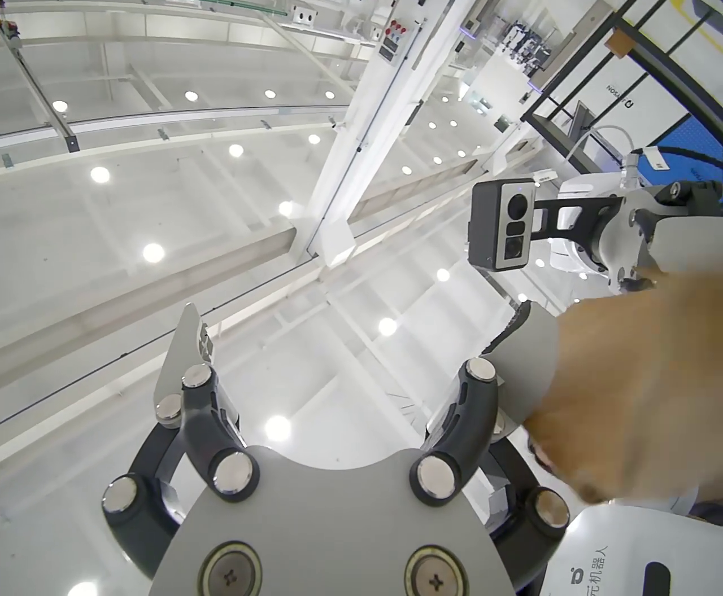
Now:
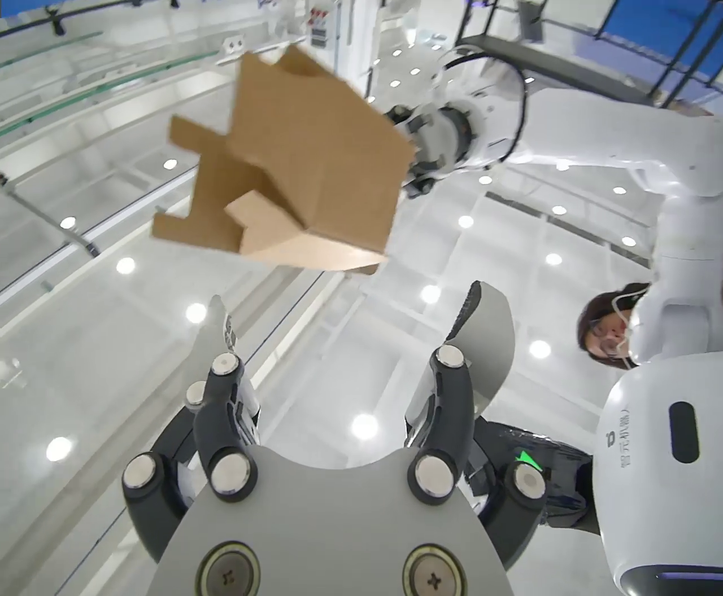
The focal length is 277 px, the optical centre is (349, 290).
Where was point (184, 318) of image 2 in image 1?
[139, 253]
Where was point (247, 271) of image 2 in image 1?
[223, 233]
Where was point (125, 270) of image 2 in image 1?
[98, 178]
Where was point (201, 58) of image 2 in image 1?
[268, 13]
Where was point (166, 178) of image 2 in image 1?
[181, 107]
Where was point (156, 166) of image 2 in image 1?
[175, 91]
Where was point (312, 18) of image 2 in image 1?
[390, 29]
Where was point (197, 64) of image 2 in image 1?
[262, 16]
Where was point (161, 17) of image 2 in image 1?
out of view
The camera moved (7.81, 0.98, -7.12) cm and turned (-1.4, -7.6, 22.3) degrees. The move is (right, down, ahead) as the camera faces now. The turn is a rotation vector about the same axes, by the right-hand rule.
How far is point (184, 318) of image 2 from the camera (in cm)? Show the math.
Match in image 1: (139, 253)
Lens distortion: small
Corrected for the turn = (139, 253) rotated by (1.4, 7.6, -22.3) degrees = (191, 319)
Parallax in x = 191 - 184 = 7 px, too small to triangulate
Estimated depth ≈ 320.0 cm
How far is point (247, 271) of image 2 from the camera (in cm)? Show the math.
Match in image 1: (223, 233)
Lens distortion: small
Corrected for the turn = (223, 233) rotated by (1.4, 7.6, -22.3) degrees = (251, 272)
Parallax in x = 251 - 247 = 4 px, too small to triangulate
Estimated depth ≈ 354.3 cm
